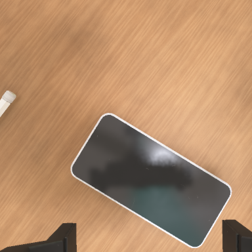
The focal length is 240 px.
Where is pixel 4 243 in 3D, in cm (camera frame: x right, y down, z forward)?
(-12.4, 12.1, 25.8)

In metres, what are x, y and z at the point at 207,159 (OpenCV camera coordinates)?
(0.085, 0.035, 0.253)

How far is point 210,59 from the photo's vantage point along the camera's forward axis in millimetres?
254

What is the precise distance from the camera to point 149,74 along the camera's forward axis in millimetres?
256

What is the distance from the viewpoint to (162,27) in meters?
0.257

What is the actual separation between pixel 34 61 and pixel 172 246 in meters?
0.241

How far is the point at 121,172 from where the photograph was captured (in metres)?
0.247

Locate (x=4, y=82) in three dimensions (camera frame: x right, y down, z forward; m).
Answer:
(-0.126, -0.045, 0.261)

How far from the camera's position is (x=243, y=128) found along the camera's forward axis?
0.252 m

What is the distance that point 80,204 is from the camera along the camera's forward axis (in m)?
0.256

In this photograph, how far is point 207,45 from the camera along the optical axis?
255 millimetres

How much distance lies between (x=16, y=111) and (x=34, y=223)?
0.386 feet

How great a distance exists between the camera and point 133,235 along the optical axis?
25.4 centimetres

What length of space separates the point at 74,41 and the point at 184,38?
116 mm

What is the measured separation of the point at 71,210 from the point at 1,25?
207mm

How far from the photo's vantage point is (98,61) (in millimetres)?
258
